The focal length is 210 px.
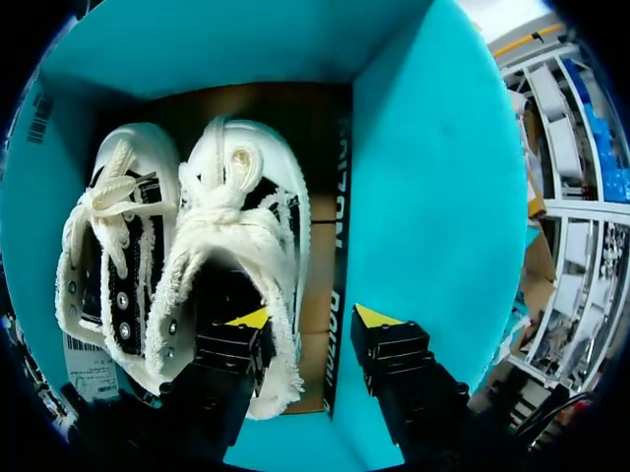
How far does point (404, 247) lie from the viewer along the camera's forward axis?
0.101 metres

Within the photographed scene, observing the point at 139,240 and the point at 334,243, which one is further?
the point at 334,243

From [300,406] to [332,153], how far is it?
0.978 ft

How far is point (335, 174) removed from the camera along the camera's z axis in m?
0.178

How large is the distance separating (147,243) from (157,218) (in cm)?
2.0

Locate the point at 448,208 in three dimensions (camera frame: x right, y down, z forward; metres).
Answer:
(0.056, -0.010, 0.074)

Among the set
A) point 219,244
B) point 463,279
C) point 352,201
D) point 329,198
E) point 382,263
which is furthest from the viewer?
point 329,198

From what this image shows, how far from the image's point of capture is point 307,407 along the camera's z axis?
0.658 ft

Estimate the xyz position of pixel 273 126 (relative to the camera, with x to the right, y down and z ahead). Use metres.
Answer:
(-0.037, -0.095, 0.165)

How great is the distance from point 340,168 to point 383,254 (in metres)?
0.088

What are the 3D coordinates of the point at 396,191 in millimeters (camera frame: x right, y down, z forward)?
(44, -23, 107)

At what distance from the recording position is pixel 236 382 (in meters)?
0.052

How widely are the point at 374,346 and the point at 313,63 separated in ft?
0.653

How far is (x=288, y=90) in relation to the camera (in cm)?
16.3

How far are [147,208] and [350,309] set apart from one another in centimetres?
16.5

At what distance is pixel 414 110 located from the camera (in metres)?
0.085

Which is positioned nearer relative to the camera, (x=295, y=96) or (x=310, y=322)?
(x=295, y=96)

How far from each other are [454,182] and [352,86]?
137mm

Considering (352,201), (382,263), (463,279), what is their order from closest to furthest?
(463,279) < (382,263) < (352,201)

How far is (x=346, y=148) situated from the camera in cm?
16.0

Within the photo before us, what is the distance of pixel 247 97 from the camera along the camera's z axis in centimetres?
15.7

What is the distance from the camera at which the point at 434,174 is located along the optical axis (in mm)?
80

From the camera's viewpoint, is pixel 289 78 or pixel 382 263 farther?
pixel 289 78
